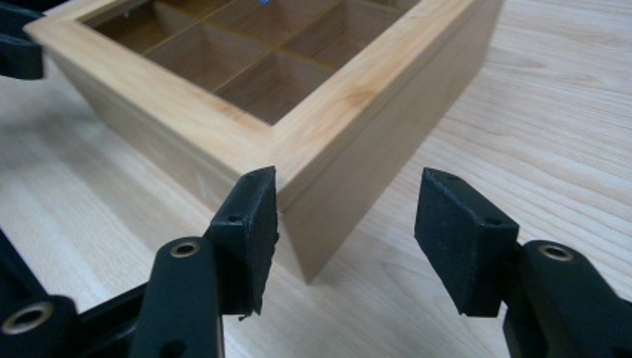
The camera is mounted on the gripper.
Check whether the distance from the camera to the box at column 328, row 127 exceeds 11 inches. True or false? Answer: False
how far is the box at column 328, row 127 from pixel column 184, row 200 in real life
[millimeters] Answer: In the real scene, pixel column 184, row 200 and the box at column 328, row 127 are separated by 136 millimeters, point to point.
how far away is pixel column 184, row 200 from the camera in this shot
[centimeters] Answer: The distance from the camera to pixel column 184, row 200 is 22.0 centimeters.
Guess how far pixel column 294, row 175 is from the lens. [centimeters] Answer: The distance between the lens and pixel column 294, row 175 is 11.2 centimeters.
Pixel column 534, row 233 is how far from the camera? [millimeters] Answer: Pixel column 534, row 233 sits 180 millimeters from the camera.
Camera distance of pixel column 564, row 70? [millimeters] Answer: Seen from the camera, pixel column 564, row 70 lies at a depth of 259 millimeters.
